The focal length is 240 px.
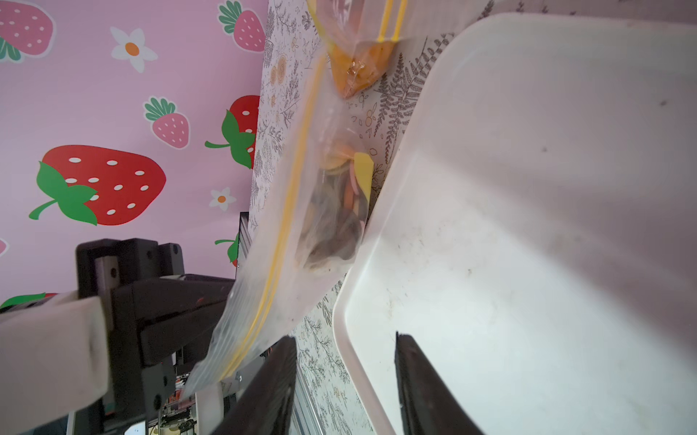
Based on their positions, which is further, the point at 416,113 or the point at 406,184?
the point at 406,184

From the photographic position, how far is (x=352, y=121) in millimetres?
238

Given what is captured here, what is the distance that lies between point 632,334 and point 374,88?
0.20m

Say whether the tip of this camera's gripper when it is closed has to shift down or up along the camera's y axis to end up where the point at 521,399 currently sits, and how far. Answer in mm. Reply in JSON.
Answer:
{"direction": "down", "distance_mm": 37}

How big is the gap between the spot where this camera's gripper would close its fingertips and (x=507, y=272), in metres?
0.09

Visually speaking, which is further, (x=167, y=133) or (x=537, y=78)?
(x=167, y=133)

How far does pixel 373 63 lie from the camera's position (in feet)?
0.59

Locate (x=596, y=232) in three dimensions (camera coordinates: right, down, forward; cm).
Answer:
(10.2, 0.8, 9.9)

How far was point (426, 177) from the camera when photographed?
16.7 cm

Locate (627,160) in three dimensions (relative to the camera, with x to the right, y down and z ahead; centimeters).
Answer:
(10.6, -1.8, 9.1)

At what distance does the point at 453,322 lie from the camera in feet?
0.50

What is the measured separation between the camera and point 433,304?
16.4 cm

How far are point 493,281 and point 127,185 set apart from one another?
0.66 meters

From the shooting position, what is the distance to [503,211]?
0.417ft

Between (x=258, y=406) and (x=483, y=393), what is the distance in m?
0.14

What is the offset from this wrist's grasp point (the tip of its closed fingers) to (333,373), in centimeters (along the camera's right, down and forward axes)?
(-1.4, 12.5, 19.2)

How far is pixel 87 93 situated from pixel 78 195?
18.9 cm

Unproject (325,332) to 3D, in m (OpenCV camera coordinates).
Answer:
(-0.023, 0.136, 0.298)

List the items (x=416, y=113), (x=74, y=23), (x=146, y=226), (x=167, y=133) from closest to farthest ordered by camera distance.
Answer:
(x=416, y=113), (x=74, y=23), (x=167, y=133), (x=146, y=226)

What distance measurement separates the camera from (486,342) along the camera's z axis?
0.14m

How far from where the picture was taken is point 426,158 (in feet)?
0.54

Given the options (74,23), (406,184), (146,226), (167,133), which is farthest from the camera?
(146,226)

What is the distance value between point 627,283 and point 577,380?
0.04m

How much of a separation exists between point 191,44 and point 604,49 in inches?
22.93

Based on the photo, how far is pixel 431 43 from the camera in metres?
0.16

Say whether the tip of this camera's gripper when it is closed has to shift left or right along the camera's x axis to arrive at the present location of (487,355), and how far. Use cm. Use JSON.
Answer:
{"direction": "right", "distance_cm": 7.9}

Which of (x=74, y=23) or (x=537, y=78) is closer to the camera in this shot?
(x=537, y=78)
